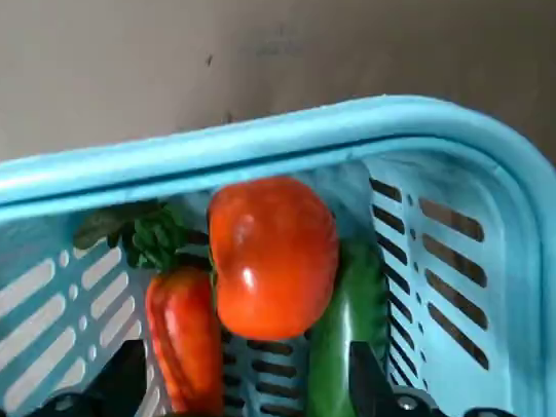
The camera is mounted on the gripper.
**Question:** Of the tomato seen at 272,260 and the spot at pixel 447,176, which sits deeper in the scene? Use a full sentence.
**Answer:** Between the spot at pixel 447,176 and the tomato seen at 272,260, the one that lies farther from the camera is the tomato seen at 272,260.

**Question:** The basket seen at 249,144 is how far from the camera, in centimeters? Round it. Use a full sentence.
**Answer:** From the viewpoint of this photo, the basket seen at 249,144 is 10 centimeters away.

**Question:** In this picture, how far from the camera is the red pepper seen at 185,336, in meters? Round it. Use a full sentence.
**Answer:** Looking through the camera, the red pepper seen at 185,336 is about 0.23 meters away.

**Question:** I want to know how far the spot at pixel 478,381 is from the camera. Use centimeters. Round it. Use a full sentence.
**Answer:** From the viewpoint of this photo, the spot at pixel 478,381 is 15 centimeters away.

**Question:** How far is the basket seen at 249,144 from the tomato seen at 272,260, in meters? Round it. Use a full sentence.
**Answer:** The tomato seen at 272,260 lies at a distance from the basket seen at 249,144 of about 0.10 meters.

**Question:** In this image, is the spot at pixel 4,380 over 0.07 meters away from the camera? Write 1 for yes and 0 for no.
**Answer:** 1

